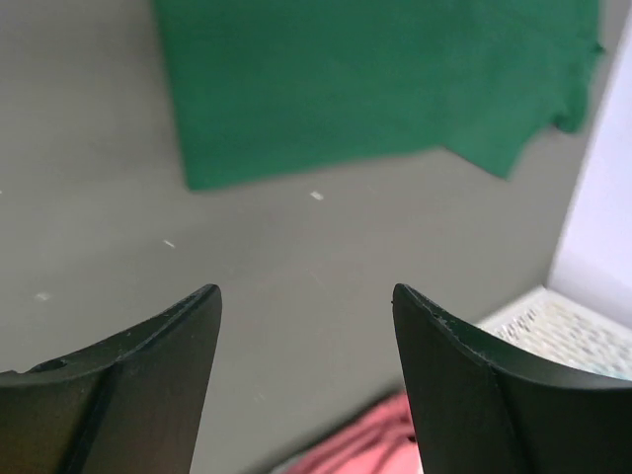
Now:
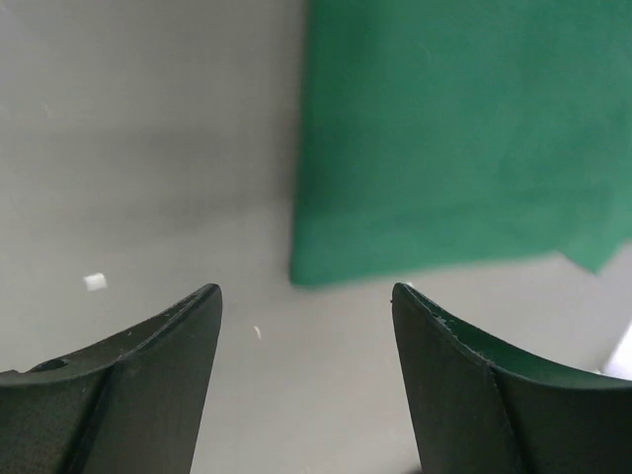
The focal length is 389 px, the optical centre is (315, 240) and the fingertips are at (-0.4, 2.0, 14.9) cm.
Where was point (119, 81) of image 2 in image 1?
out of view
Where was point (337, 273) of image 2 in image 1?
[231, 175]
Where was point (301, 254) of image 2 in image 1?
[193, 163]
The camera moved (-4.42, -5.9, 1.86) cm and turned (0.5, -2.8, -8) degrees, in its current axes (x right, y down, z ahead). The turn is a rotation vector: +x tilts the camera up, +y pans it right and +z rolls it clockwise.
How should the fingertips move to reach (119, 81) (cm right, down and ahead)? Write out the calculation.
Same point in image 1: out of view, so can't triangulate
Estimated depth ≈ 13.4 cm
Right of the camera ≈ -6.9 cm
Down from the camera ≈ -5.6 cm
From the fingertips = (right, down, depth) - fingertips = (-6.9, -5.6, 13.4) - (-0.4, 2.0, 14.9) = (-6.5, -7.6, -1.5) cm
Between the fingers? no
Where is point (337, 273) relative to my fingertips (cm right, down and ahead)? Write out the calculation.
Same point in image 1: (231, 175)
Lens distortion: small
Without the rotation = (231, 175) rotated by (-0.5, 2.8, 8) degrees = (260, 169)
Shift in y = 169 - 273 = -104 px
Pixels from centre = 169 - 240 = -71 px
Depth = (focal length × move down - pixels from centre × move ahead) / shift = (389 × (-5.9) - (-71) × 1.86) / (-104) = (-2295.1 - (-132.06)) / (-104) = -2163.04 / (-104) = 20.8 cm
Right of the camera = (x - centre x) × depth / focal length = (337 - 315) × 20.8 / 389 = 1.2 cm
Down from the camera = (y - centre y) × depth / focal length = (273 - 240) × 20.8 / 389 = 1.8 cm
From the fingertips = (right, down, depth) - fingertips = (1.2, 1.8, 20.8) - (-0.4, 2.0, 14.9) = (1.6, -0.2, 5.9) cm
Between the fingers? no
